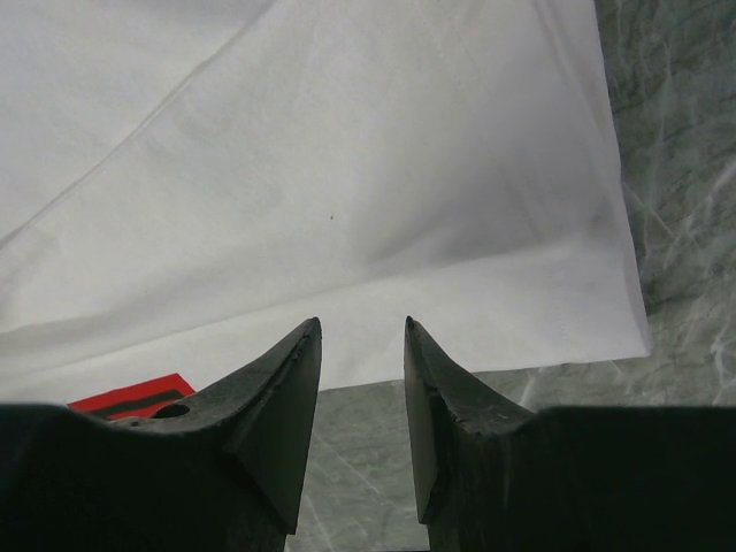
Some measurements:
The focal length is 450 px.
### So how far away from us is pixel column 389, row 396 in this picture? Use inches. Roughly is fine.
9in

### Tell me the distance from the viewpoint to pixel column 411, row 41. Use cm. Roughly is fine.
13cm

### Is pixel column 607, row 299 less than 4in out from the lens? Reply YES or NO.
NO

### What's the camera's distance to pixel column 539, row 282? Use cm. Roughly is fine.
17cm

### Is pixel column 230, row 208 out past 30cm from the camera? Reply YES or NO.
NO

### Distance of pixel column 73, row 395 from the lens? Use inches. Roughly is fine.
12in

